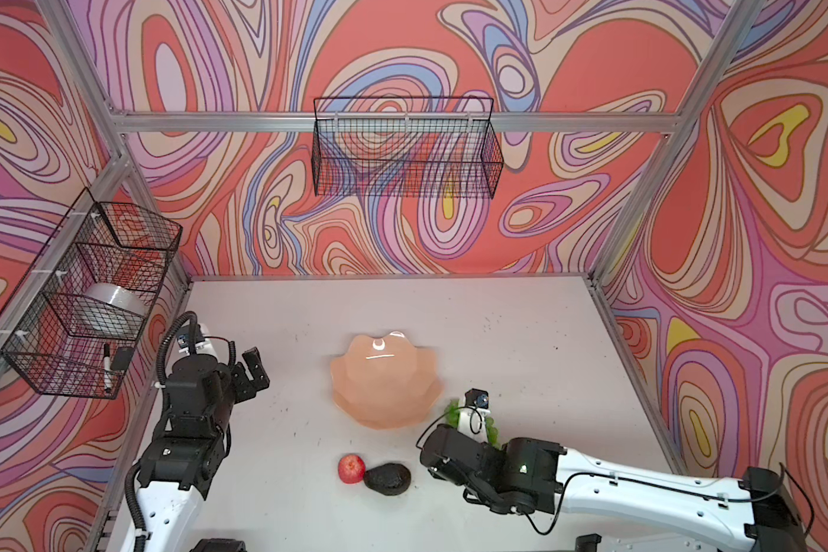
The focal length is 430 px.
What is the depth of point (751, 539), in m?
0.41
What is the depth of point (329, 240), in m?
1.19
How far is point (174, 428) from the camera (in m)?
0.56
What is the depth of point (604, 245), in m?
1.23
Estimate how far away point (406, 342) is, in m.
1.03
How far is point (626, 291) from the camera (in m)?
1.16
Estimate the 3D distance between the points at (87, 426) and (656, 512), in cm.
94.6
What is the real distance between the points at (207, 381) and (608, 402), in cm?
87.9
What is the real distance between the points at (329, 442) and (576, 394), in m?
0.58
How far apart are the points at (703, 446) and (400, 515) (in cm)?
63.2
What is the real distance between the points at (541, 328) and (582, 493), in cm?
70.2
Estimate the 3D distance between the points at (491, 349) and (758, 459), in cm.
53.4
